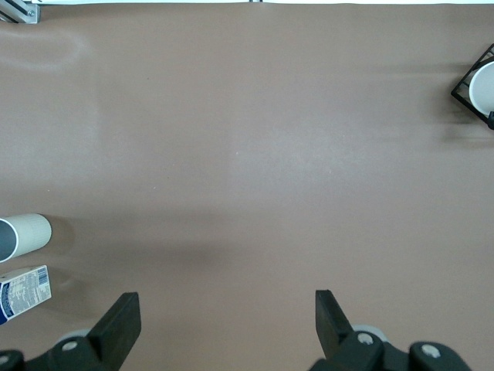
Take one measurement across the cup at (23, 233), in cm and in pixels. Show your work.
Real size ≈ 7.4 cm
Endpoints: (21, 215), (27, 252)
Apparent size = √((27 - 21)² + (252 - 215)²) = 37 px
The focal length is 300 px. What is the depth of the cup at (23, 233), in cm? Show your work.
Depth = focal length × real size / apparent size = 300 × 7.4 / 37 = 60.0 cm
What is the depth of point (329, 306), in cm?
12.9
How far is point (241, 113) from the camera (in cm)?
60.9
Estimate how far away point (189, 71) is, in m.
0.61
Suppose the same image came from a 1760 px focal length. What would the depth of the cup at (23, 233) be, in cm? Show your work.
Depth = focal length × real size / apparent size = 1760 × 7.4 / 37 = 352.0 cm
